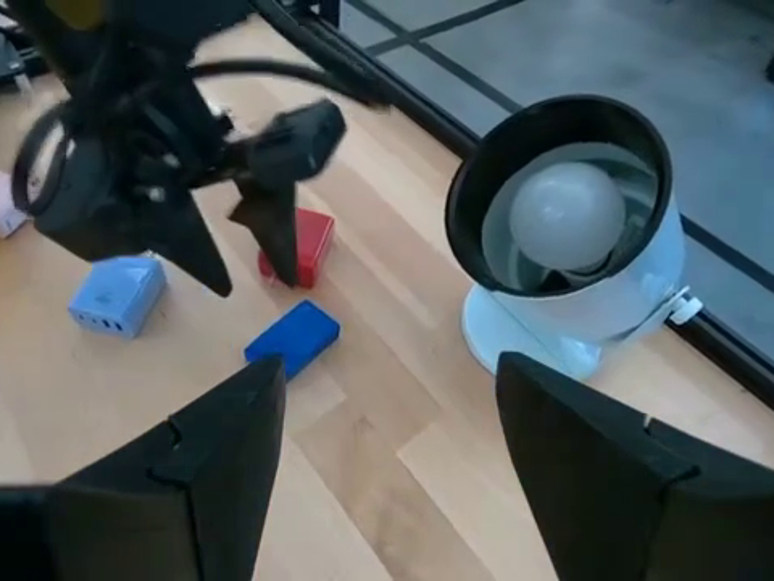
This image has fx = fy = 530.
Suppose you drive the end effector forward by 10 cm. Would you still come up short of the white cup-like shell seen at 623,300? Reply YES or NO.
YES
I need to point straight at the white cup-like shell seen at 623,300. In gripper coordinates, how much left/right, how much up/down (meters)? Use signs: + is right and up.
+0.129, -0.044
